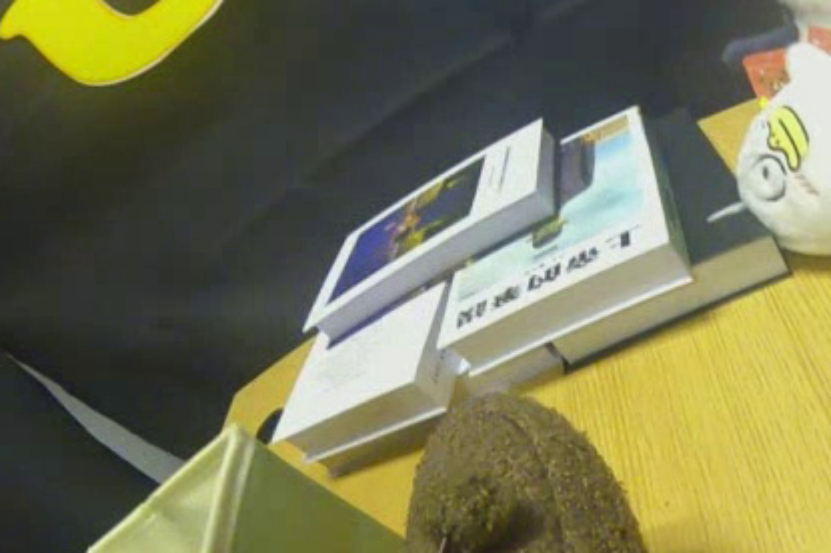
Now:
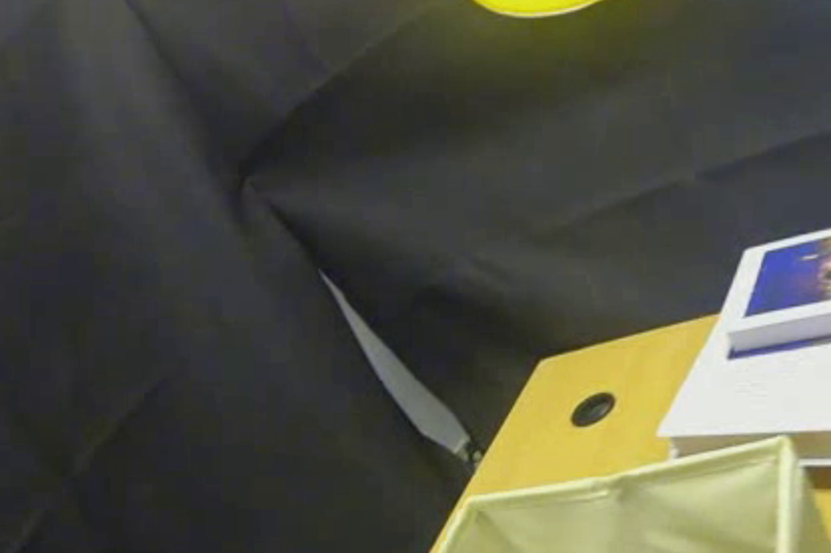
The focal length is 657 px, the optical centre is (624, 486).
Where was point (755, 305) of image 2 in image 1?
[339, 288]
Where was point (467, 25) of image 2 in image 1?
[75, 104]
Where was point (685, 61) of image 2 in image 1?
[263, 77]
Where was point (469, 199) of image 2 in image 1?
[123, 262]
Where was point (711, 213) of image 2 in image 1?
[327, 210]
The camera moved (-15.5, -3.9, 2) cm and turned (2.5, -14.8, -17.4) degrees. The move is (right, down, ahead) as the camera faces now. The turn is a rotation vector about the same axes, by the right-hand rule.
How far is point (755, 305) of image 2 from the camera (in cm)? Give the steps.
In image 1: (339, 288)
Lens distortion: too large to triangulate
Estimated depth ≈ 52.1 cm
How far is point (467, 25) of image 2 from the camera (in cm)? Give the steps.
In image 1: (75, 104)
Lens distortion: too large to triangulate
Estimated depth ≈ 57.0 cm
